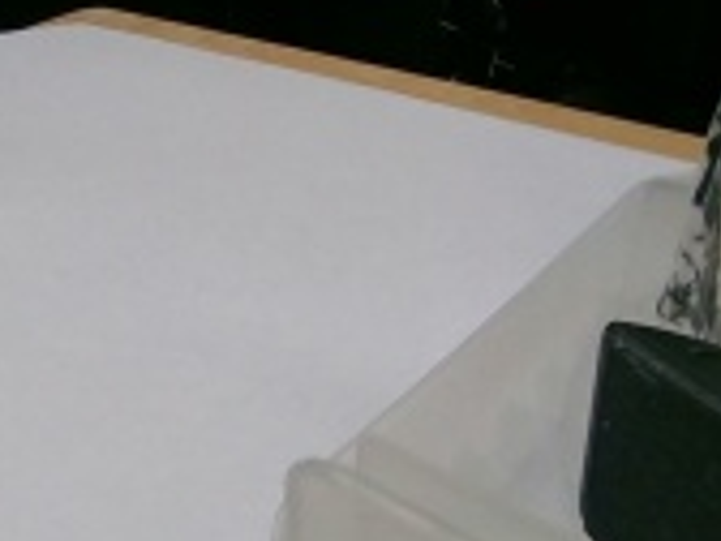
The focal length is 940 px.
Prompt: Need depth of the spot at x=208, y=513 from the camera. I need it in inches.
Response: 10.6

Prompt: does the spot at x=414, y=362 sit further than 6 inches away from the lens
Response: Yes

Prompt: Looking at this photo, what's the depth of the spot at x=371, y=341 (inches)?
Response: 13.6

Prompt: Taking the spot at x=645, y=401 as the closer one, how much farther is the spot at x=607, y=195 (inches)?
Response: 13.8

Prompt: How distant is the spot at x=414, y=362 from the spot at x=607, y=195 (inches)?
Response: 6.2

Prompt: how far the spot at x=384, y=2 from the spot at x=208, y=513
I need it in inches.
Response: 62.4

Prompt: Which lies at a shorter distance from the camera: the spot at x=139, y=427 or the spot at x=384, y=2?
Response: spot at x=139, y=427

